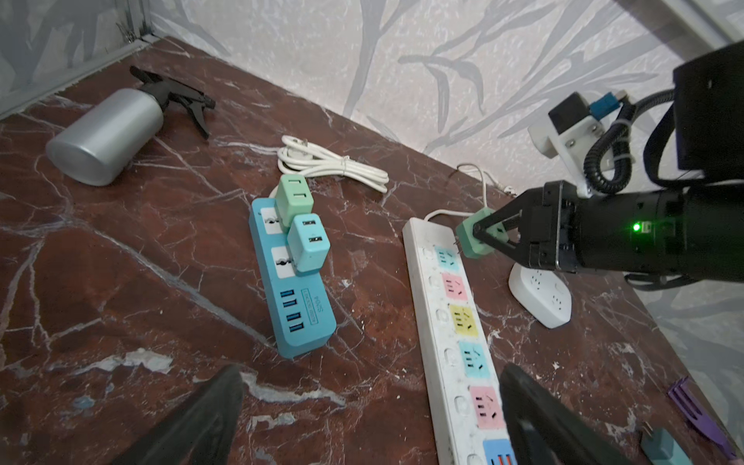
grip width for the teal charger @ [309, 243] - 4.0 cm
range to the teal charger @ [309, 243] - 23.2 cm
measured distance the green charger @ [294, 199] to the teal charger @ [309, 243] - 4.9 cm
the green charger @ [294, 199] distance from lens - 25.4 cm
